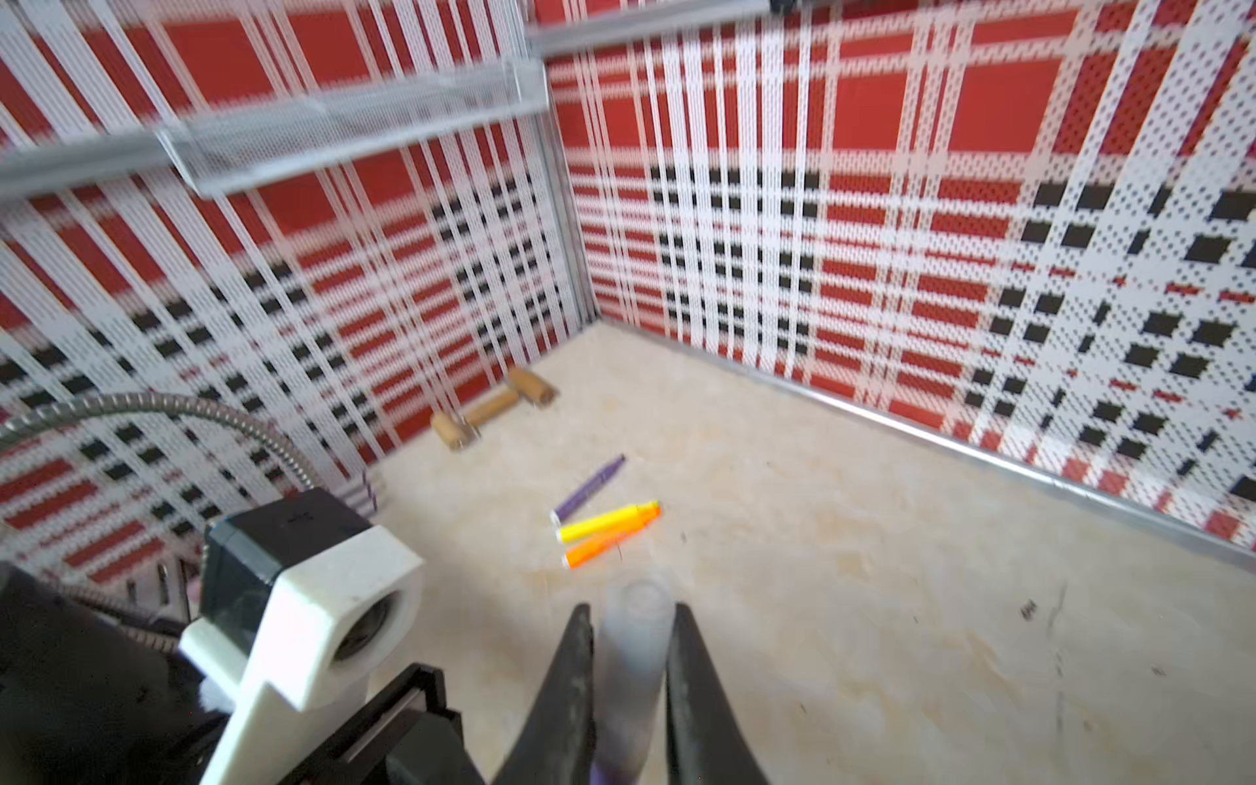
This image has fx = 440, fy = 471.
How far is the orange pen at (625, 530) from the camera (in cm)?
49.2
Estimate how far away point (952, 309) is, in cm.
50.7
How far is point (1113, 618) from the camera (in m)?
0.376
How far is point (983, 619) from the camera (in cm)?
39.0
